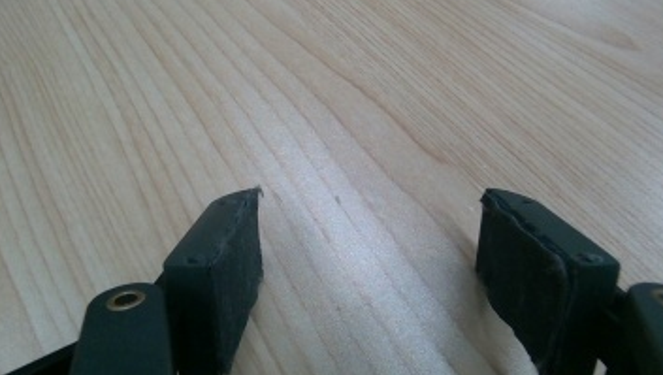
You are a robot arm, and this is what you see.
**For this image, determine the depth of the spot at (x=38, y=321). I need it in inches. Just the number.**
4.0

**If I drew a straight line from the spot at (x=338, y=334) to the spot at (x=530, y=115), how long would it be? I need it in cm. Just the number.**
9.4

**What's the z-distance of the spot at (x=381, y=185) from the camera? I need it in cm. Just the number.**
12.0

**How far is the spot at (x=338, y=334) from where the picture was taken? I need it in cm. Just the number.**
9.8

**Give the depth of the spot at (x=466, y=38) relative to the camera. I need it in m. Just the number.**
0.154

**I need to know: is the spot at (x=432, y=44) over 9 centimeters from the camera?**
yes

